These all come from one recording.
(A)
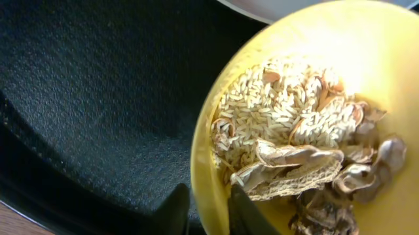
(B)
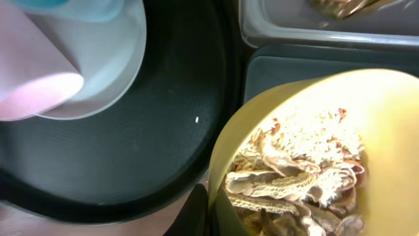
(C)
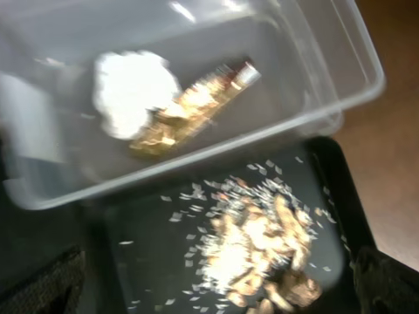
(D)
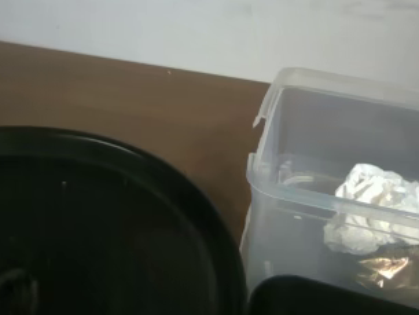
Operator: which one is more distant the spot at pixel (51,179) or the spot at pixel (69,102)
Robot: the spot at pixel (69,102)
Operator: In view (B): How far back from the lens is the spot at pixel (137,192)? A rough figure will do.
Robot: 26cm
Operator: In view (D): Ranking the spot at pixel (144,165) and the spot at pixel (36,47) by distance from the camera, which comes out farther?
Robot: the spot at pixel (36,47)
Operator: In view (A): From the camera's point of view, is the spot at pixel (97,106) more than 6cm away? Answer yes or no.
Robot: yes
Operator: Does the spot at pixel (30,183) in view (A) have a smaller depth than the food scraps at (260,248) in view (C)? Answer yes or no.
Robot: yes
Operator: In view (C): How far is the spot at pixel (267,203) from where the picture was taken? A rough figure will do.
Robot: 32cm
